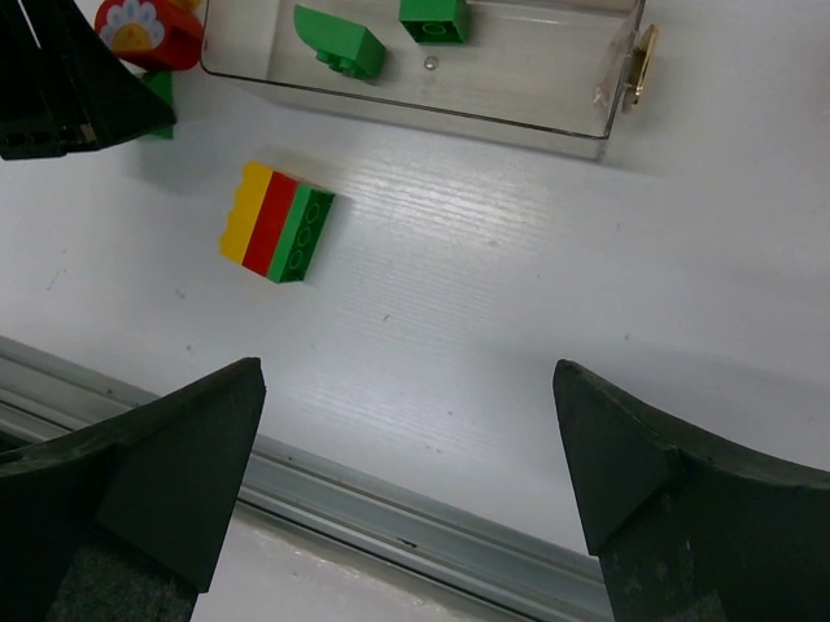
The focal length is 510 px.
<question>Judging by the camera view, is the green lego @ [344, 44] farther away than 47 centimetres from the gripper's fingertips, straight-line?
Options: Yes | No</question>
<answer>No</answer>
<question>Based on the image, should the gripper go right or left to steer clear of the small green plastic brick @ [160, 80]?
Options: left | right</question>
<answer>right</answer>
